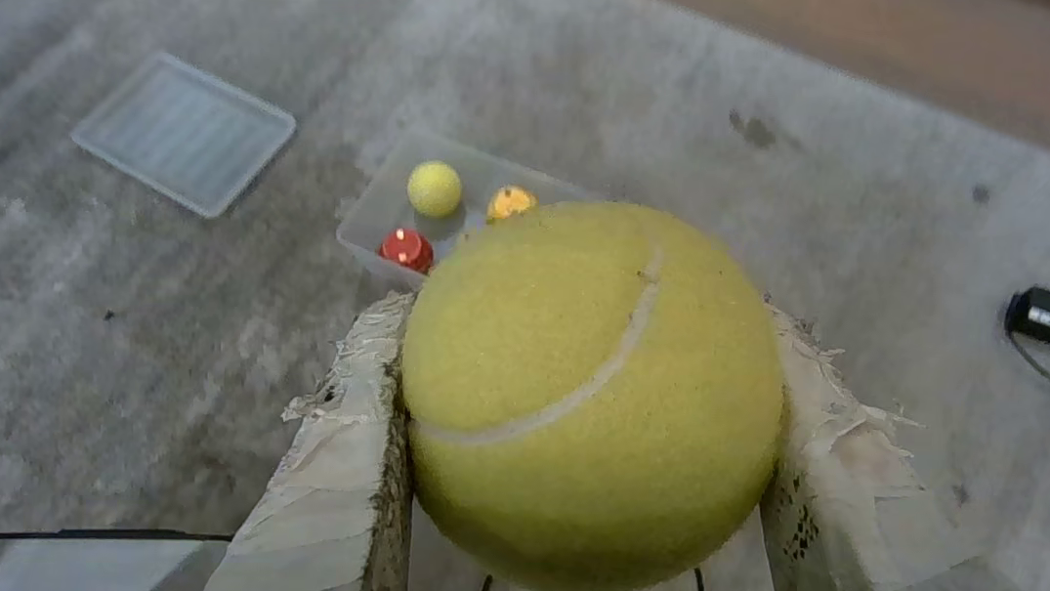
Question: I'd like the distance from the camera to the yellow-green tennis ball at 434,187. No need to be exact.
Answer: 76 cm

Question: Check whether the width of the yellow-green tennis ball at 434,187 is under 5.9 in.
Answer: yep

